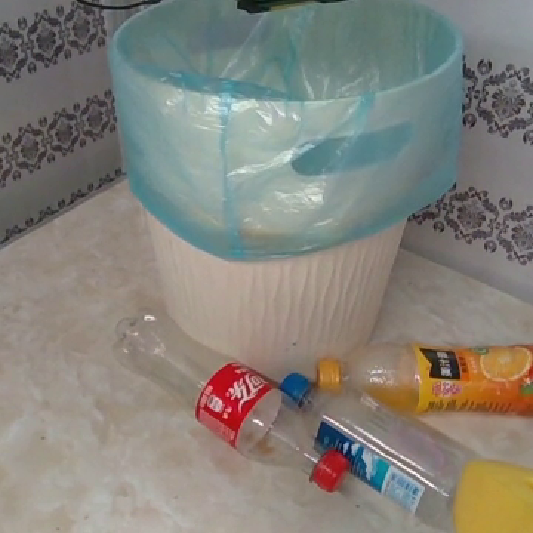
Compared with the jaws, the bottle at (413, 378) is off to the right.
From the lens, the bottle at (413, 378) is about 0.494 m away.
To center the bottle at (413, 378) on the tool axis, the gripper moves 0.181 m to the right and 0.225 m down.
